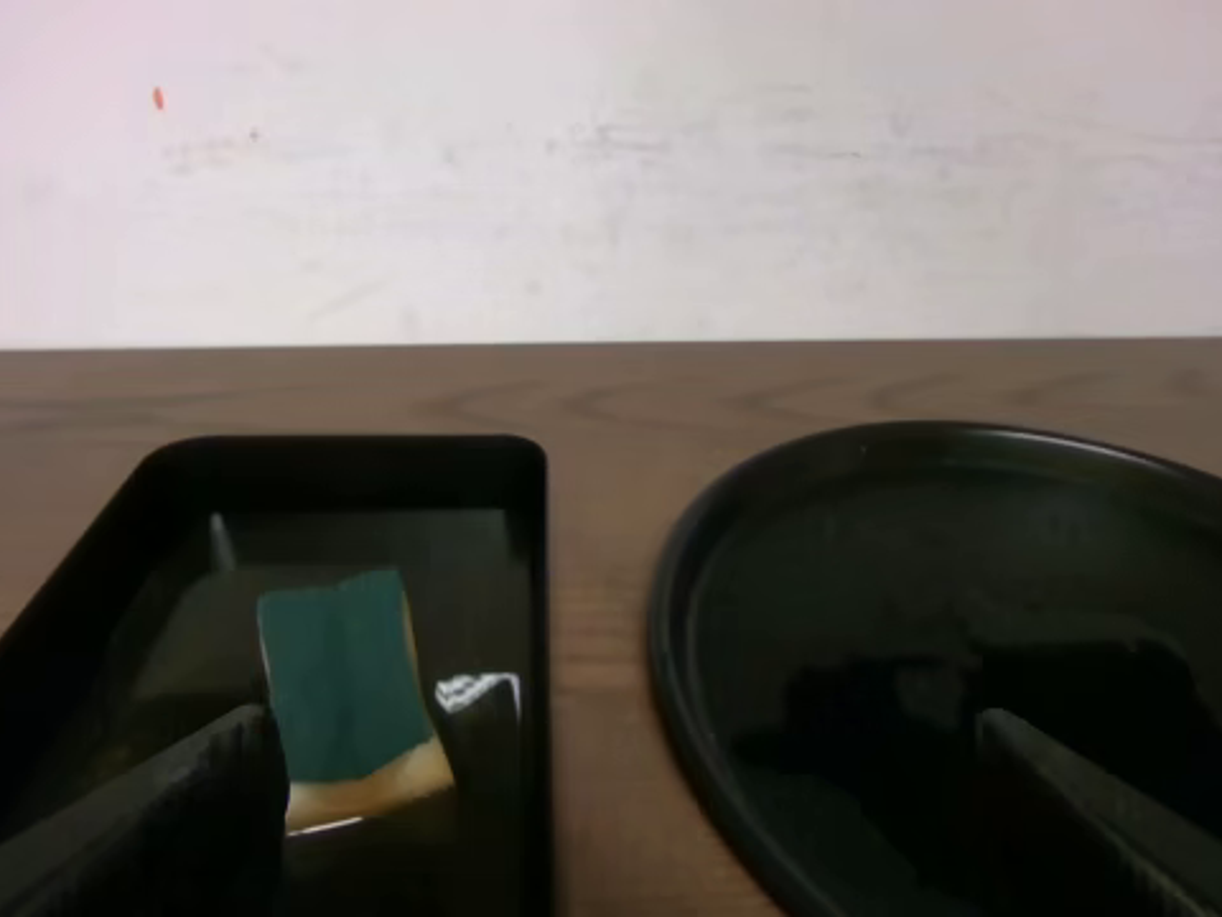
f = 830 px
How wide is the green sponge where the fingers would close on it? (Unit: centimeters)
Best guess: 4.8 cm.
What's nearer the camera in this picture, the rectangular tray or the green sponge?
Looks like the green sponge.
